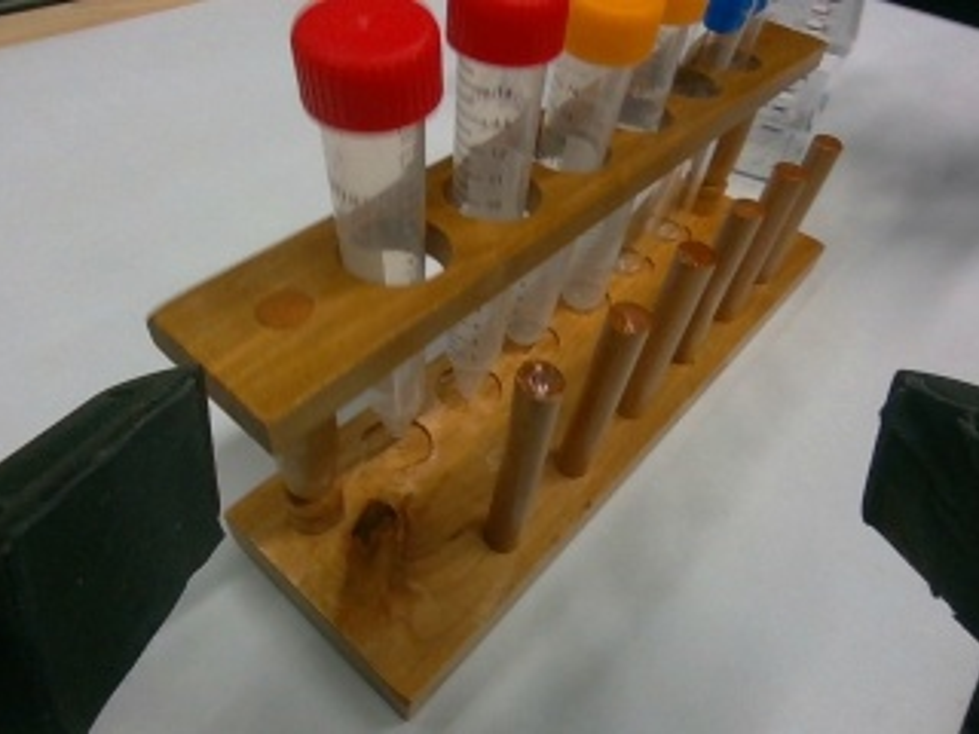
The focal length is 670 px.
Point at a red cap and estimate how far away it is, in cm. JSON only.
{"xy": [365, 41], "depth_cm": 9.7}
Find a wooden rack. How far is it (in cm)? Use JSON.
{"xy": [295, 331], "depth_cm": 11.5}
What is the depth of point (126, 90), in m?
0.341
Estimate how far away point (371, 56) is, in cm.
9.5
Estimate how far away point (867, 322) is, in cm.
26.3
